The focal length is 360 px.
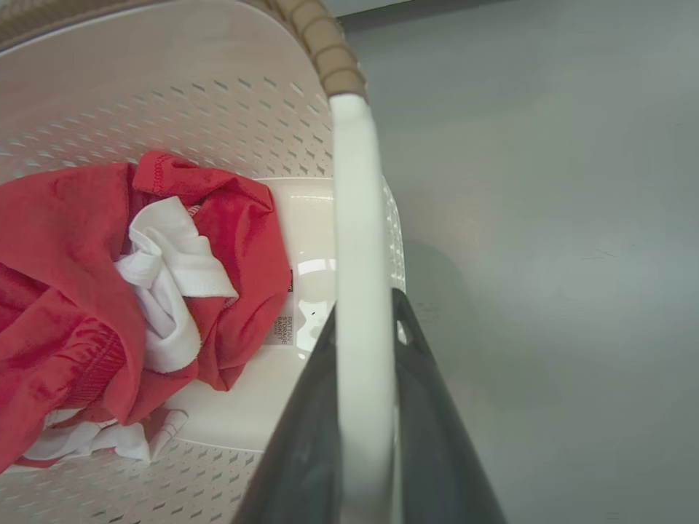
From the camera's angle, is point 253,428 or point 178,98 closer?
point 178,98

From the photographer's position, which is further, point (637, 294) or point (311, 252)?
point (311, 252)

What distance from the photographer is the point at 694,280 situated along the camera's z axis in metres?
0.16

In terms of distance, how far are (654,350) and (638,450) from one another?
5.4cm

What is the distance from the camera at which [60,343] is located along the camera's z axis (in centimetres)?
17.5

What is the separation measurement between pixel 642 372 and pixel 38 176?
0.34m

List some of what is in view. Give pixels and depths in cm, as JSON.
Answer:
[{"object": "white cloth", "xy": [167, 276], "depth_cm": 18.9}]

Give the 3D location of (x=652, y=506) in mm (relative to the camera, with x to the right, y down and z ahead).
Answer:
(160, 129, 160)

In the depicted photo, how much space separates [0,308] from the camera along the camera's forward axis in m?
0.18

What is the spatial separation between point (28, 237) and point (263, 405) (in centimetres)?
15.4

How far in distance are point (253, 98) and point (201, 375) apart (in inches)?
5.83

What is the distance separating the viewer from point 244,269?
0.22m

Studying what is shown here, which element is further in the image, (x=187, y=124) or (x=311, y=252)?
(x=311, y=252)

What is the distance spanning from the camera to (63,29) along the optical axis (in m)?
0.15

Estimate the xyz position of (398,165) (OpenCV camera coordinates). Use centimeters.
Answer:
(3.3, -6.4, 24.1)

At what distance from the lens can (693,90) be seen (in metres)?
0.17

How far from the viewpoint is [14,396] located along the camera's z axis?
0.546 ft

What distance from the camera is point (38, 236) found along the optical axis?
0.584ft
